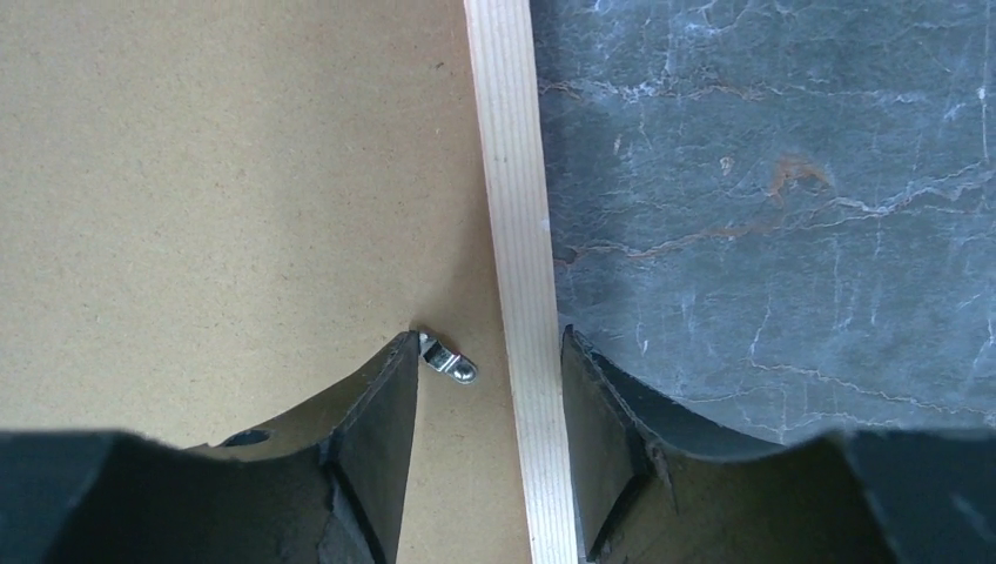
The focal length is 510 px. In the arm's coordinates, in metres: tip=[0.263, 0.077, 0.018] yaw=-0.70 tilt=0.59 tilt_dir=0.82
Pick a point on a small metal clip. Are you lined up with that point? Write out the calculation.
Small metal clip: pixel (444, 361)
Where the gripper would land: (489, 328)
Error right in the picture ≈ -0.014 m
Error up in the picture ≈ -0.011 m
Picture right, in the arm's axes = (cos(yaw), sin(yaw)) = (cos(-0.70), sin(-0.70)) = (0.765, -0.644)
Picture up, in the arm's axes = (-sin(yaw), cos(yaw)) = (0.644, 0.765)
Move = error right × picture right + error up × picture up = -0.014 × (0.765, -0.644) + (-0.011) × (0.644, 0.765) = (-0.018, 0.001) m
Goal = tip + move = (0.263, 0.077) + (-0.018, 0.001) = (0.245, 0.078) m
Distance to move = √((-0.018)² + 0.001²) = 0.018 m
Lined up (within 0.02 m)? 0.018 < 0.02, so yes
